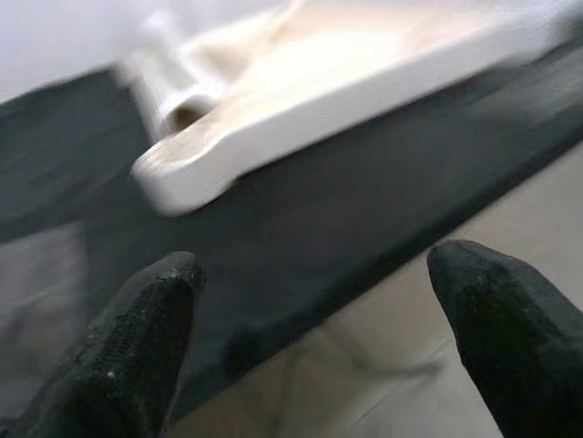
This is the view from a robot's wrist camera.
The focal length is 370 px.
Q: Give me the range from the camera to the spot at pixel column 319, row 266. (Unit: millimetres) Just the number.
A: 218
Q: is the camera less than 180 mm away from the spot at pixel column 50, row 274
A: no
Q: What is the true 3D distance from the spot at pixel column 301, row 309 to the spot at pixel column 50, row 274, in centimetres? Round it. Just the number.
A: 17
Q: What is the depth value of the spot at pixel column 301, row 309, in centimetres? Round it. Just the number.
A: 20
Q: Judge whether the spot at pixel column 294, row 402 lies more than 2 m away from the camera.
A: no
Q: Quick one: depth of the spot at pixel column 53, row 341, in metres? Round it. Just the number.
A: 0.20
